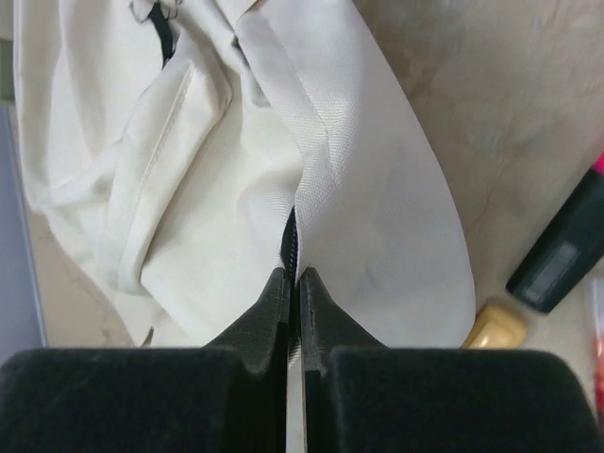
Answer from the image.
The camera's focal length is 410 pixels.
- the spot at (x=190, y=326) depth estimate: 25 cm.
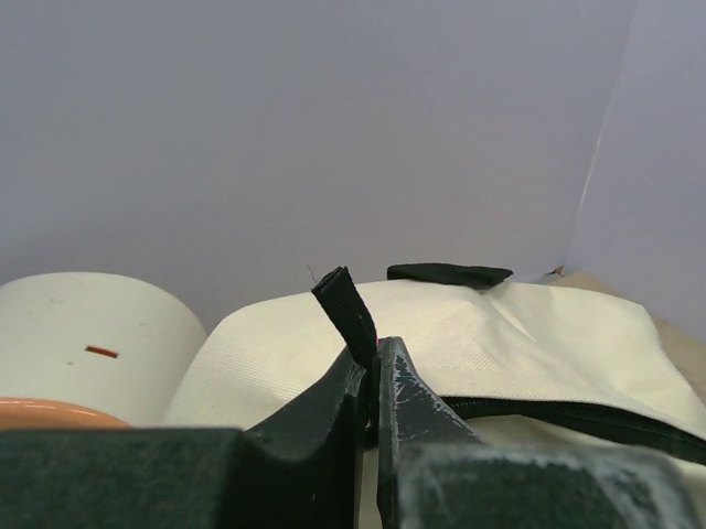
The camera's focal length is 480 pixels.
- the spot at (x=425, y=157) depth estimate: 67 cm.
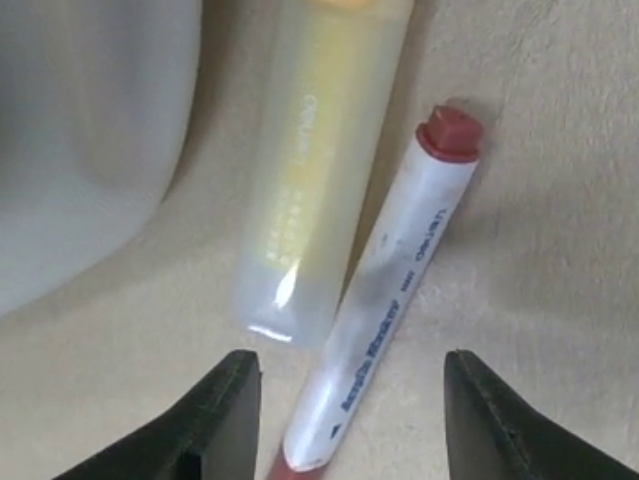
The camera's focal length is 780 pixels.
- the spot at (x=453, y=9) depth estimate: 14 cm.
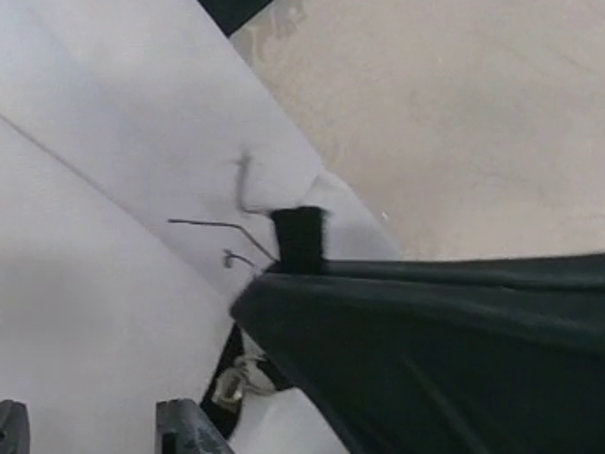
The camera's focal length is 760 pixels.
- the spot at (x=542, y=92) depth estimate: 42 cm.
